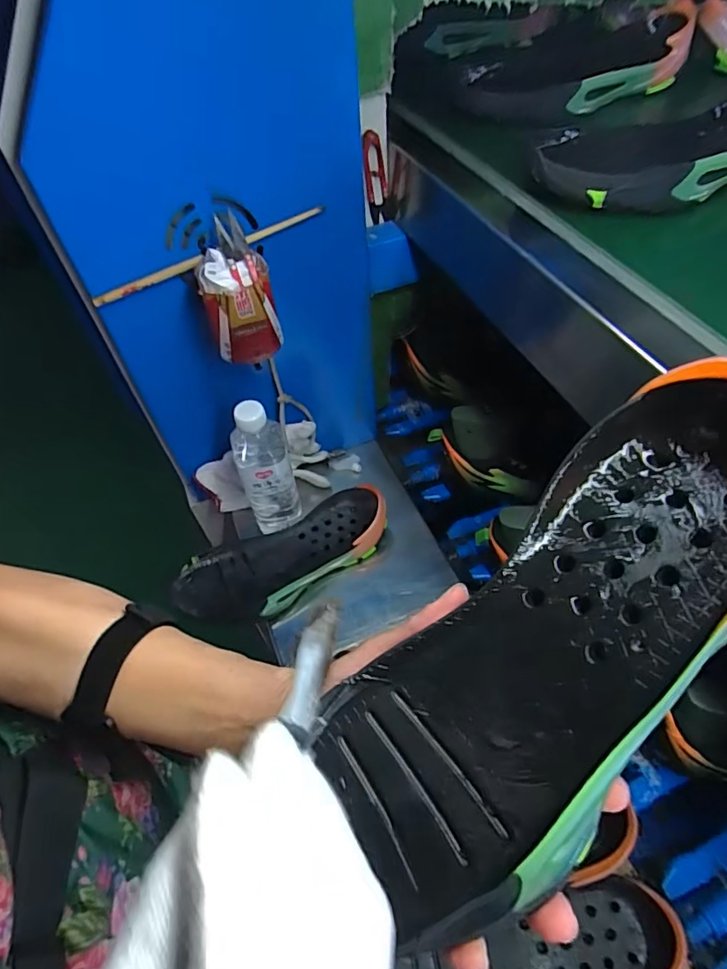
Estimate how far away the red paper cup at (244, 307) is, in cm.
50.8
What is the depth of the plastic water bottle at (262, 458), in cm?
62.4
